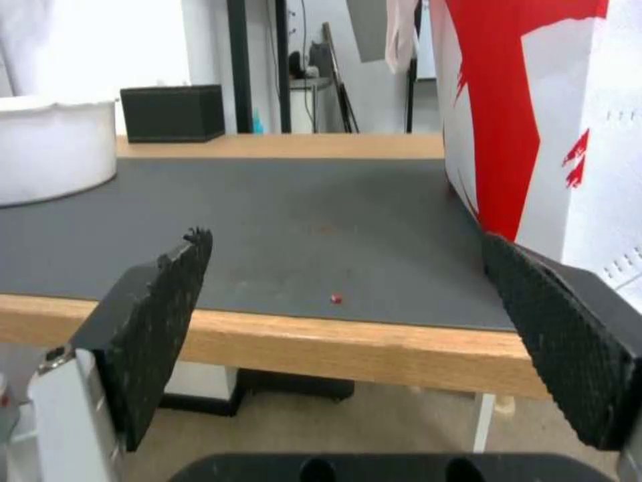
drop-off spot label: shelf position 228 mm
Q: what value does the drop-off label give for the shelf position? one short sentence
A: the label gives a shelf position of 228 mm.
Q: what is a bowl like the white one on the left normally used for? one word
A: holding
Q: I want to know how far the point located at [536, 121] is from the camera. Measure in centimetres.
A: The point located at [536, 121] sits about 19.0 cm away.
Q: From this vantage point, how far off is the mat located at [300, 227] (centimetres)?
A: 35.5 cm from the camera.
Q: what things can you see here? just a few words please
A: white bowl, black box, table with a mat, red and white object, gripper fingers
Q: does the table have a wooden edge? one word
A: yes
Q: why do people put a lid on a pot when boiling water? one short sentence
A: it keeps the heat in so the water boils faster.
